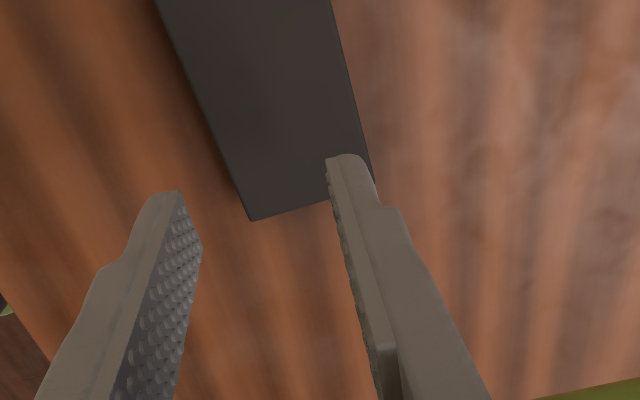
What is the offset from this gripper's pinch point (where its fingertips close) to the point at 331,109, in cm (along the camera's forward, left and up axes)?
(2.3, -2.3, 2.9)

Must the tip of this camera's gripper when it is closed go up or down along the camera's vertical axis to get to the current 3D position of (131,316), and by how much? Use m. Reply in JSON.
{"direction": "down", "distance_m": 0.026}

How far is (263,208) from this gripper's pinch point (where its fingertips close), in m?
0.042

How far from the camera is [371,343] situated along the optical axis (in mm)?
72

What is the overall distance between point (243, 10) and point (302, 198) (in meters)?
0.074

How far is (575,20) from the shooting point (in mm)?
179

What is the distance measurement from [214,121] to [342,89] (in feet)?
0.157

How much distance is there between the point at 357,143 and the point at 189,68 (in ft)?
0.219

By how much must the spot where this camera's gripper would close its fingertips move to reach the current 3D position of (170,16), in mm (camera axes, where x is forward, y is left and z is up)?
(1, 30, 55)

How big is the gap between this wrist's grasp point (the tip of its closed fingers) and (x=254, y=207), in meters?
0.041

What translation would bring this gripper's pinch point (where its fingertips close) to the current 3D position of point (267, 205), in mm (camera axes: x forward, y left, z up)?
(40, 3, -6)

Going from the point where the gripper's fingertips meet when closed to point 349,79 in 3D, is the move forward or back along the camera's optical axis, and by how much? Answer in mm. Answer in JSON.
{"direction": "forward", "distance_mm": 19}

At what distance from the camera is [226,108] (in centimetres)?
16.3

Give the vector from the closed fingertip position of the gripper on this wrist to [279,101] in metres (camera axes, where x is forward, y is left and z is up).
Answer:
(0.019, -0.004, 0.032)

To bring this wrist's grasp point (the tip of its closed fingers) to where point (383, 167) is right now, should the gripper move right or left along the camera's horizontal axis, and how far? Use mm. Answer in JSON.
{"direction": "right", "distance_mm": 47}

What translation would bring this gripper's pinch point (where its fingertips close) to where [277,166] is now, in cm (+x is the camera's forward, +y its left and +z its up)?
(3.2, -0.2, 0.9)

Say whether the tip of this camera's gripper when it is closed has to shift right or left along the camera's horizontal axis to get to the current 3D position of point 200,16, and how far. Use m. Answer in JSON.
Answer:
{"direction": "left", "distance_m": 0.020}

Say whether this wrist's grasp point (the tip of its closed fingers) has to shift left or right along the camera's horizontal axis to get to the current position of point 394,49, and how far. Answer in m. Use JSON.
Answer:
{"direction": "right", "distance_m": 0.048}

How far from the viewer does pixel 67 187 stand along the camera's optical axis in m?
0.191

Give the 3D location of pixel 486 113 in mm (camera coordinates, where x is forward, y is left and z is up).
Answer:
(195, -71, 37)
